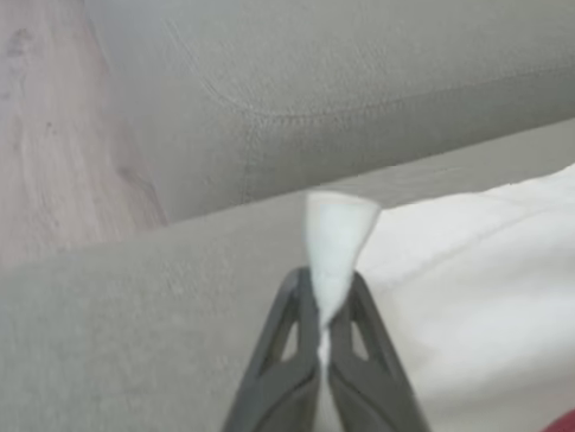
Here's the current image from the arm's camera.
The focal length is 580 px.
Can you tell me which is farther away, point (x=439, y=76) or point (x=473, y=402)? Answer in a sentence.
Answer: Point (x=439, y=76) is the farther one.
How far does point (x=506, y=154) lie from the point of view of this shot? In cm, please. Tell me briefly.
Answer: Maybe 37.7 cm.
Point (x=27, y=326) vs point (x=183, y=70): is the first one farther from the camera? Answer yes or no.
Answer: No.
What depth does the camera see point (x=484, y=340) at? In cm, please. Tell me briefly.
Answer: Roughly 11.8 cm.
